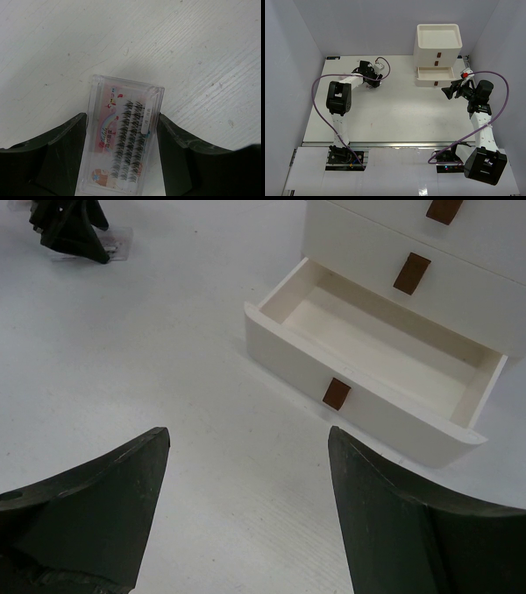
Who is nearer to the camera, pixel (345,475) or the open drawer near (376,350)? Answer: Pixel (345,475)
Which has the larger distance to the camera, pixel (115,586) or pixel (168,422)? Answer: Pixel (168,422)
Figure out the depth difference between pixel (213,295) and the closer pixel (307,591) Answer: 16.7 cm
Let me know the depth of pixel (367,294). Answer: 46.3 cm
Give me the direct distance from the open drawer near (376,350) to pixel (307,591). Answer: 28.1 cm
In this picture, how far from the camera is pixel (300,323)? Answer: 44.7 cm
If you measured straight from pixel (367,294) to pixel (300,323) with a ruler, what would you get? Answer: 10.5 cm
